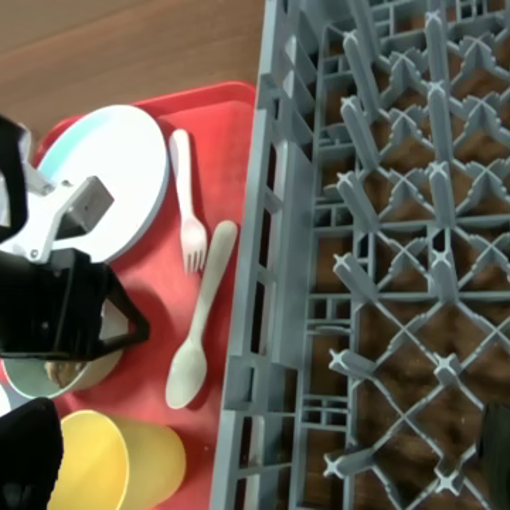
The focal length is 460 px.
[request] Would turning the camera to the right make the yellow cup at x=139, y=486 drift toward the edge of the frame?
[reply] yes
[request] If a left-to-right scan line sweeps across the photo, does it pass the gripper after or before the yellow cup at x=139, y=486?
[reply] after
[request] Plotting raw top-origin pixel (x, y) centers on a standard y-up chart, which point sits nearer the chart's top, the yellow cup at x=139, y=486 or the fork at x=193, y=233?
[reply] the yellow cup
